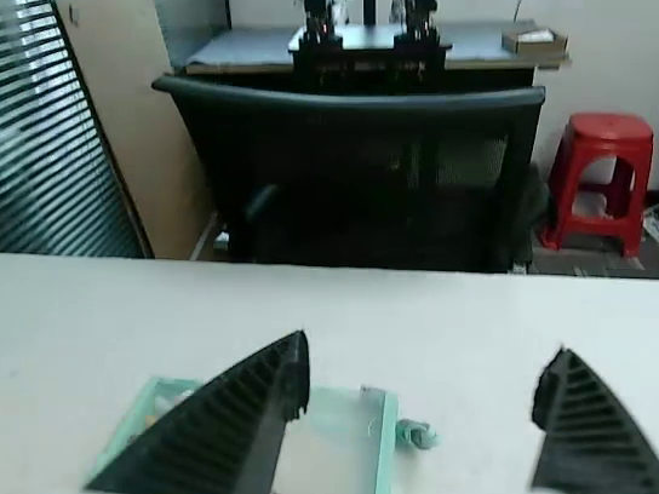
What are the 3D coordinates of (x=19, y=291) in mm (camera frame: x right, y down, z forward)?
(-377, 54, 675)

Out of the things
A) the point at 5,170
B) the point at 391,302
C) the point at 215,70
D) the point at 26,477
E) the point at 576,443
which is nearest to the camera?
the point at 576,443

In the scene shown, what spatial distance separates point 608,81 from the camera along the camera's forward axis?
203.7 centimetres

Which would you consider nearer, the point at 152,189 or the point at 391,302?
the point at 391,302

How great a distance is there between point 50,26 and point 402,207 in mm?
927

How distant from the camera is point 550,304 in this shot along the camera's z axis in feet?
2.017

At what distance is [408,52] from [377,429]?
101.3 centimetres

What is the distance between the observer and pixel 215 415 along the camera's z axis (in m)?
0.098

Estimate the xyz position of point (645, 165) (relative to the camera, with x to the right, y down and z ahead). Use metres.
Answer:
(1.061, -0.275, 1.828)

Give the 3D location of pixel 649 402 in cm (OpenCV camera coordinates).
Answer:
(28.9, 14.0, 48.5)

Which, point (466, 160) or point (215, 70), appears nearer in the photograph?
point (466, 160)

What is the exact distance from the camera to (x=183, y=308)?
0.627m

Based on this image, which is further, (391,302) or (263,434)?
(391,302)

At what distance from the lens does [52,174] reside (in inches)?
47.86

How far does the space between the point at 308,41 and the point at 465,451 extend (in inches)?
41.99

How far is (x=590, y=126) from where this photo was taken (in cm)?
189.0

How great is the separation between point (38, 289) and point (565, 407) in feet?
2.291

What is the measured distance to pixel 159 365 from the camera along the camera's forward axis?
1.794ft

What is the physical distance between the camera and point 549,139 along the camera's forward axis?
219.0 cm

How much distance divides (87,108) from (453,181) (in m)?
0.969

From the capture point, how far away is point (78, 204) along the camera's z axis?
4.256 ft

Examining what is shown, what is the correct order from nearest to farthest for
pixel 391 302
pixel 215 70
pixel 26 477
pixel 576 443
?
pixel 576 443, pixel 26 477, pixel 391 302, pixel 215 70

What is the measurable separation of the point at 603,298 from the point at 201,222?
129.6 cm
